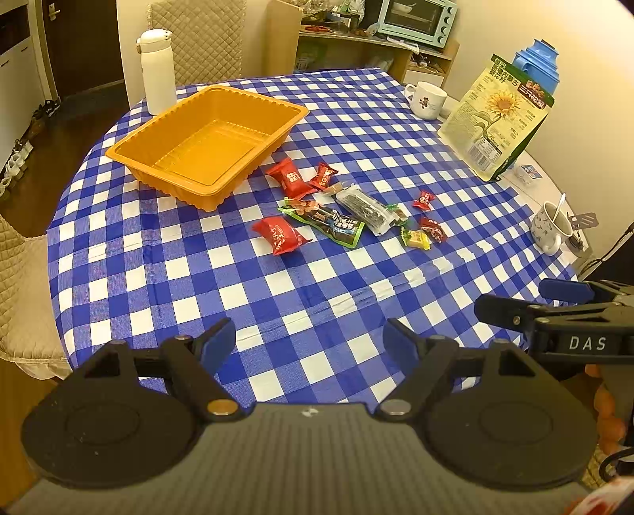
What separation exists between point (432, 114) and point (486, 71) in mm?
192

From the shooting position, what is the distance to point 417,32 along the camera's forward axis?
111.1 cm

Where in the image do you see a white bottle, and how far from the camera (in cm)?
(157, 71), 44.4 cm

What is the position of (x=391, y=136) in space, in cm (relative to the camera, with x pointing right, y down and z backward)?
(17.4, -24.2, -57.9)

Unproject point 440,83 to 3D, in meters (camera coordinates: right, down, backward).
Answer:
(0.723, -0.921, -1.328)

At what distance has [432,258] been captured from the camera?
0.389m

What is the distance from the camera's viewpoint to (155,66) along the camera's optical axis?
0.432 m

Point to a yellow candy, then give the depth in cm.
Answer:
(416, 239), 39.7 cm

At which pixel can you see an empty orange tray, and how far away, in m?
(206, 147), 0.467 m

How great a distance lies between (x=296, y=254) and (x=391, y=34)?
132.5 centimetres

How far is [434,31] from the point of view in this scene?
112.1 centimetres

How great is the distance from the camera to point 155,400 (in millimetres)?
57

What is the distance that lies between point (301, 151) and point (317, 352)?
0.340 metres

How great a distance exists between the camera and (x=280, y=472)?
0.042 metres

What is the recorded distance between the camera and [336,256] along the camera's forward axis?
0.372 metres

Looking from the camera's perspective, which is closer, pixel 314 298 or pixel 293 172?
pixel 314 298

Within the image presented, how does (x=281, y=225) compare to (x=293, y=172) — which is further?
(x=293, y=172)

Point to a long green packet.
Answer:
(325, 222)

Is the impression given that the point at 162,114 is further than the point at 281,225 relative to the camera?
Yes

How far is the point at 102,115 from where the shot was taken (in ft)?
5.868

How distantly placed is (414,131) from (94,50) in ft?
9.799

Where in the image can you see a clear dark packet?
[367,208]
